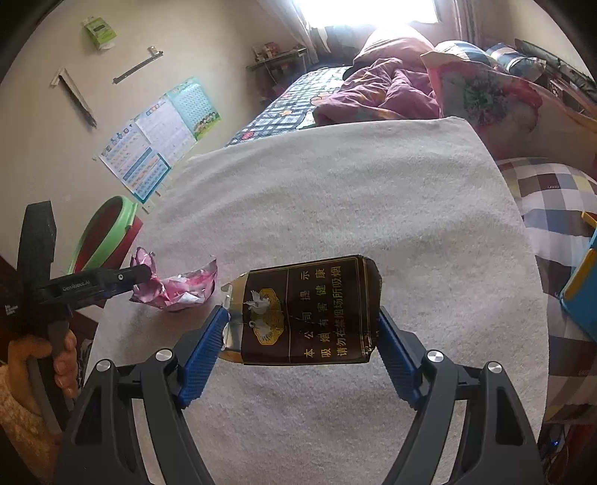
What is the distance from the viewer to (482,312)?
12.4 cm

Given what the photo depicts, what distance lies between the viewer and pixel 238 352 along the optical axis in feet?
0.329

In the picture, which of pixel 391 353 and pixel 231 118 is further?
pixel 231 118

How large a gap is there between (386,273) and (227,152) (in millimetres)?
340

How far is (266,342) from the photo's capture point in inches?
3.89

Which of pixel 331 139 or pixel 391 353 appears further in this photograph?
pixel 331 139

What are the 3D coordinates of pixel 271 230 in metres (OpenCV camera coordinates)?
(-0.028, -0.022, 0.232)

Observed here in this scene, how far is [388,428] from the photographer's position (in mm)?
107

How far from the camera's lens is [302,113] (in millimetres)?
1150

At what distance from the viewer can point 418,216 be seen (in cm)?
18.6

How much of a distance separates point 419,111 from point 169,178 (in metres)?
1.810

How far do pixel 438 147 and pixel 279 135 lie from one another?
0.243 m

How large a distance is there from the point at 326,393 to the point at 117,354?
10.55 inches

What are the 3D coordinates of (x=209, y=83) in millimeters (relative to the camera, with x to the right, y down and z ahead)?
(-877, -1648, 1674)

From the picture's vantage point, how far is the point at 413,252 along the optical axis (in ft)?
0.558

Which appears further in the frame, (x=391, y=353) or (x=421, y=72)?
(x=421, y=72)

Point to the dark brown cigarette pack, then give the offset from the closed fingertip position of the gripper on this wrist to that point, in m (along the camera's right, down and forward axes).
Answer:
(305, 316), offset (0.002, -0.007, -0.030)

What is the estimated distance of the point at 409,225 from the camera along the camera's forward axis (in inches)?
7.27
